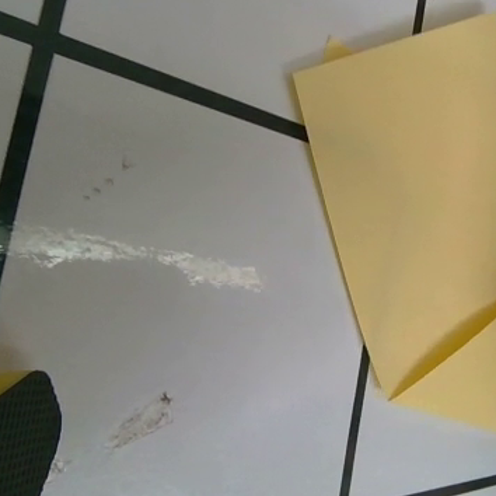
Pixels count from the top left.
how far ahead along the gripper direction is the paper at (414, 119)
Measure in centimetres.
9
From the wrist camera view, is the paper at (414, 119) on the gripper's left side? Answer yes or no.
No.
